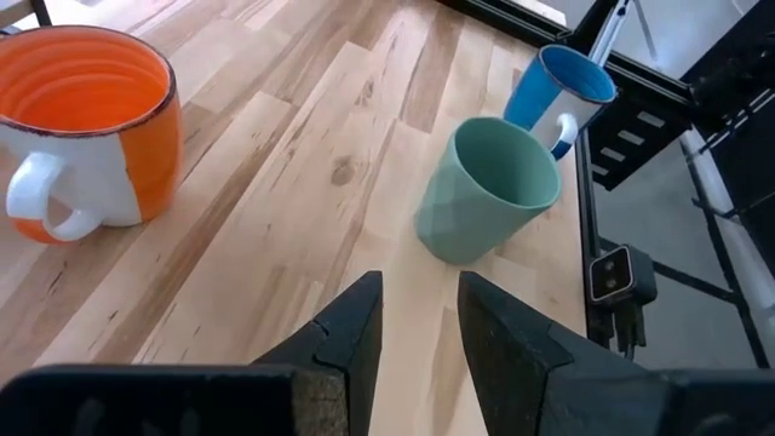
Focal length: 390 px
Query: Someone meant to say 'the left one' of the orange mug at 90,104 and the green mug at 472,185, as the camera sees them, but said 'the right one' by mistake. Which did they intend, the green mug at 472,185 or the orange mug at 90,104?
A) the orange mug
B) the green mug
Result: A)
Query: If you flipped this picture across its vertical axis, on which side of the orange mug at 90,104 would the green mug at 472,185 be: right or left?
A) left
B) right
Result: A)
